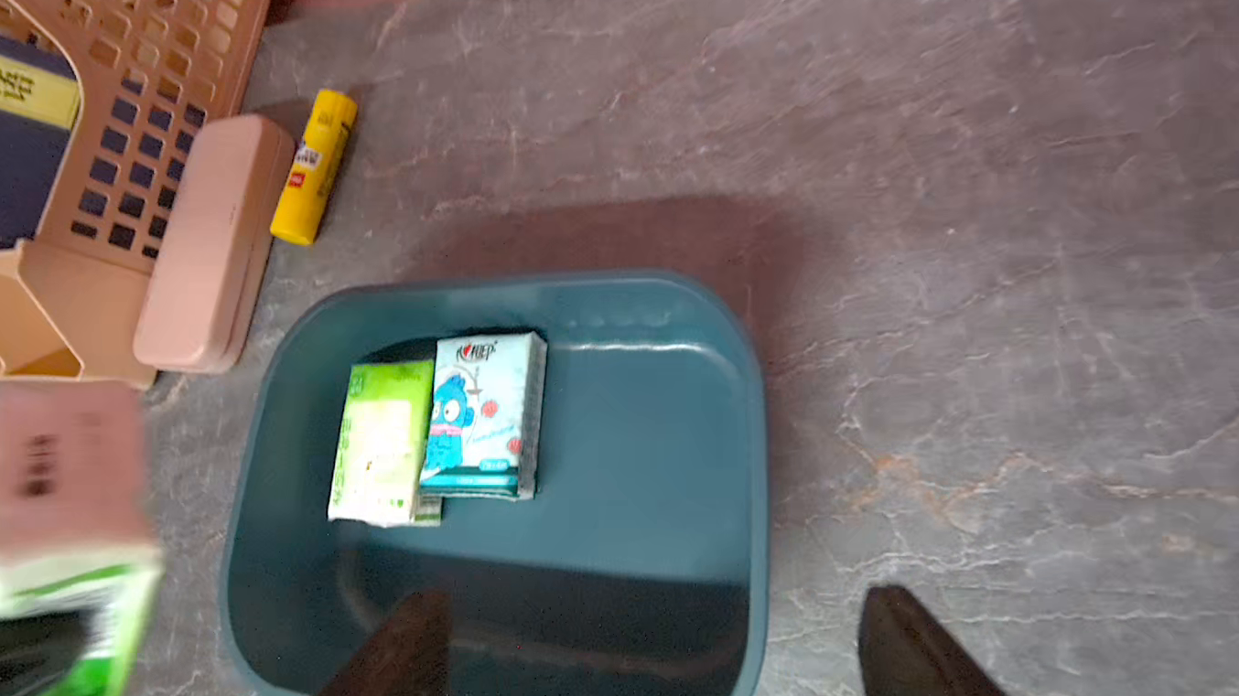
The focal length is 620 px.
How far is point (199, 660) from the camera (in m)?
0.346
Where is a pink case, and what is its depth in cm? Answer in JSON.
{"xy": [202, 293], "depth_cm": 38.9}
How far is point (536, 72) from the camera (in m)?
0.390
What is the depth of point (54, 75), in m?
0.411
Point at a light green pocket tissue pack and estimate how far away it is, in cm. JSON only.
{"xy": [49, 544], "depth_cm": 12.4}
